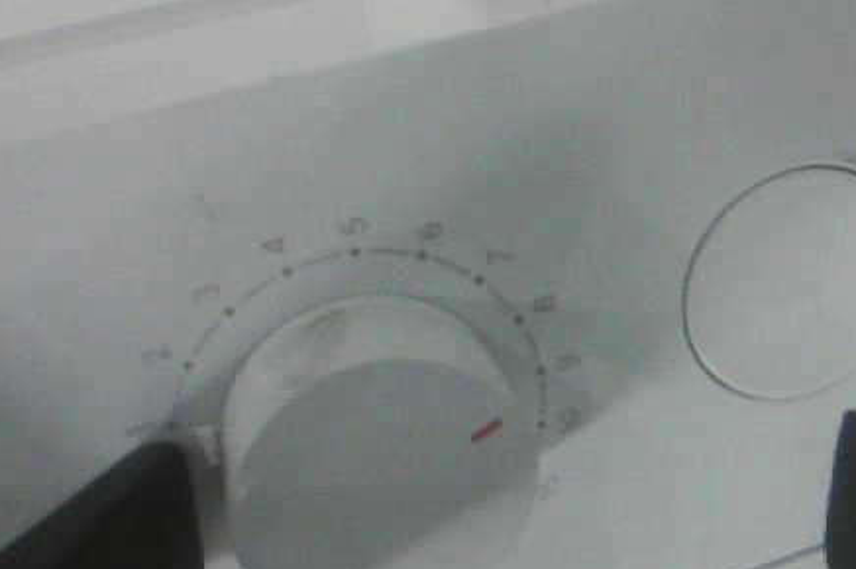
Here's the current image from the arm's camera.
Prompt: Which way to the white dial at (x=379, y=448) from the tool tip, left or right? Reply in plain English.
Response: left

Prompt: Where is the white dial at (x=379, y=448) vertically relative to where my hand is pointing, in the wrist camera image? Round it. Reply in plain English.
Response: Offset is 1 cm up.

